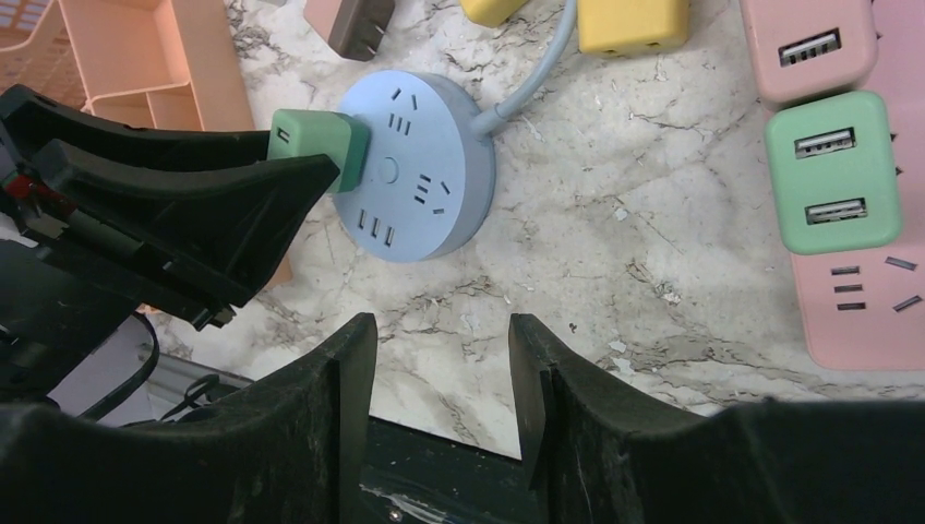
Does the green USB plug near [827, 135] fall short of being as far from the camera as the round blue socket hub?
Yes
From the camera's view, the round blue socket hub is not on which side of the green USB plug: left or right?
Right
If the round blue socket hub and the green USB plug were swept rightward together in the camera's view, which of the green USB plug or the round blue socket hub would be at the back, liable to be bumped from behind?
The round blue socket hub
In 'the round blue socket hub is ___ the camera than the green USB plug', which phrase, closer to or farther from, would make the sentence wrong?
Closer to
